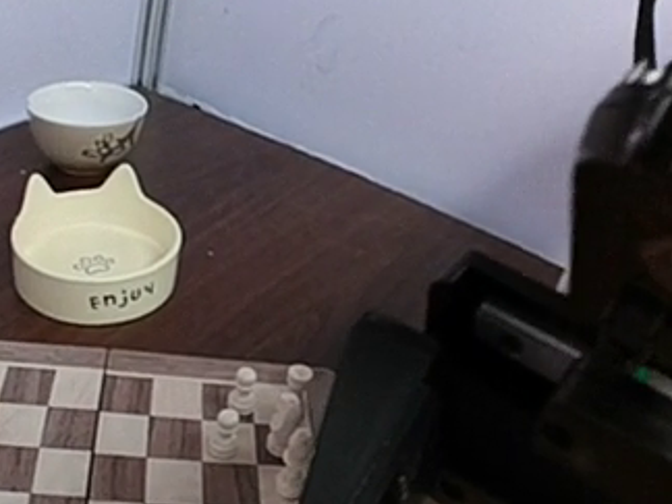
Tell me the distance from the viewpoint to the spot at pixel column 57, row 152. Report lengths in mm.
605
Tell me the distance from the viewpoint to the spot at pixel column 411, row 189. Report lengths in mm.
818
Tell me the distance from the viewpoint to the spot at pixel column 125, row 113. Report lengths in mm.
670
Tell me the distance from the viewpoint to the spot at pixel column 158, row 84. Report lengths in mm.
942
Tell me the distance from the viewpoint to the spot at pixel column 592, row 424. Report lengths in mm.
120
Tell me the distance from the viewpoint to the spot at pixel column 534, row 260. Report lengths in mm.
698
